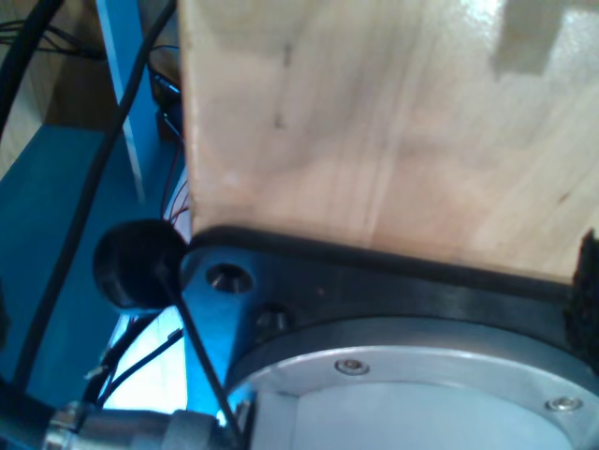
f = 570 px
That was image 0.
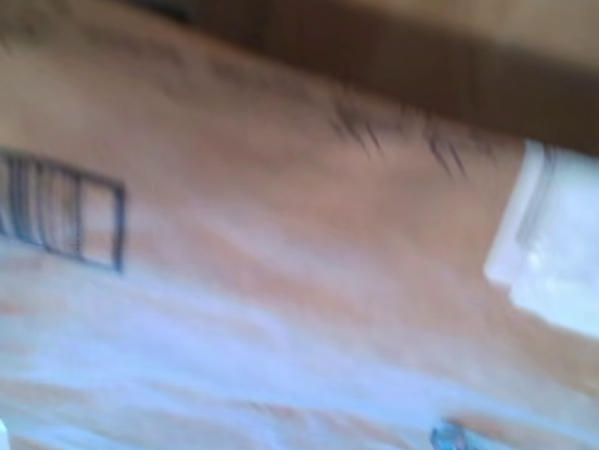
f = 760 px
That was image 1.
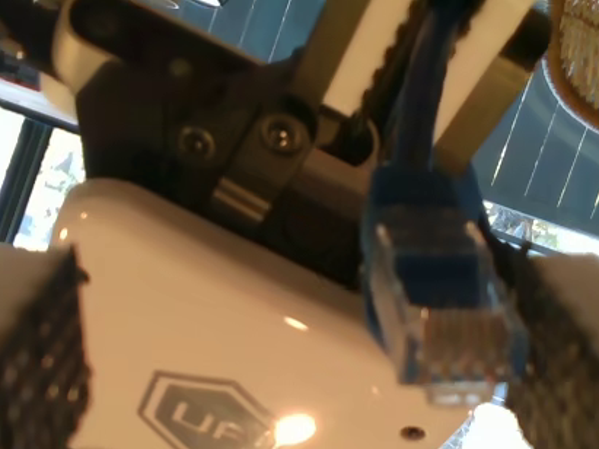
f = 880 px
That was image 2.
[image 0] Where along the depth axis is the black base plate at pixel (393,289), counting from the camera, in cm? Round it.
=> 13
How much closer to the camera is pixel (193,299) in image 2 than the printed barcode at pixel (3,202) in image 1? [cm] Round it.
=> 10
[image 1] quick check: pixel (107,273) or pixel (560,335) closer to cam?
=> pixel (560,335)
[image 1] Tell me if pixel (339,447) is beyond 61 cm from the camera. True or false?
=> False.
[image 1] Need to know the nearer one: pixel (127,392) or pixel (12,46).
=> pixel (12,46)
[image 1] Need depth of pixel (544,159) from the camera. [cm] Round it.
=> 19
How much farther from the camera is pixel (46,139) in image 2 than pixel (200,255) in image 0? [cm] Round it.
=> 224
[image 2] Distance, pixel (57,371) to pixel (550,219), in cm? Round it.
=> 284
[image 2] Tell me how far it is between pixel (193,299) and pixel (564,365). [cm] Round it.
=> 6
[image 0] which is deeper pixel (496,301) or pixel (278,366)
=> pixel (278,366)
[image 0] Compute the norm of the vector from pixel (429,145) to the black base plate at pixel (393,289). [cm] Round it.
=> 4
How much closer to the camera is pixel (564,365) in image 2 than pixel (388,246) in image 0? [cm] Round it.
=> 3
